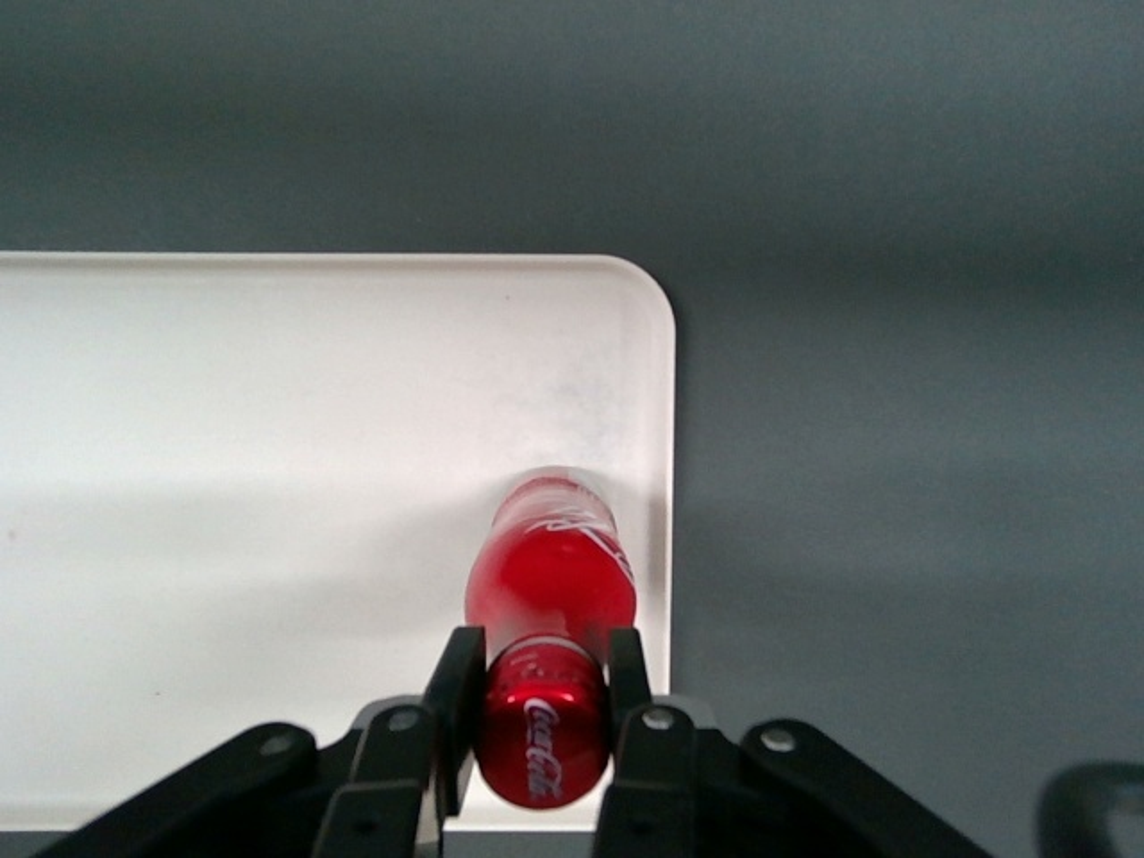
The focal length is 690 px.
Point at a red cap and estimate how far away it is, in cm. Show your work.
Position in the image: (542, 742)
Edges: (542, 637), (542, 808)
Apparent size = 808 - 637 = 171 px
Actual size: about 3.2 cm
Distance = focal length * actual size / apparent size = 690 * 3.2 / 171 = 12.9 cm
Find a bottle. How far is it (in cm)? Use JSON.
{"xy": [549, 588], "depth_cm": 17.7}
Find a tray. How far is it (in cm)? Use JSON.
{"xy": [263, 451], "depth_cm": 31.7}
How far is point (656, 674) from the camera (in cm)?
32.5
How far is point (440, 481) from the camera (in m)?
0.32
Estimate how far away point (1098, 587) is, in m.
0.33
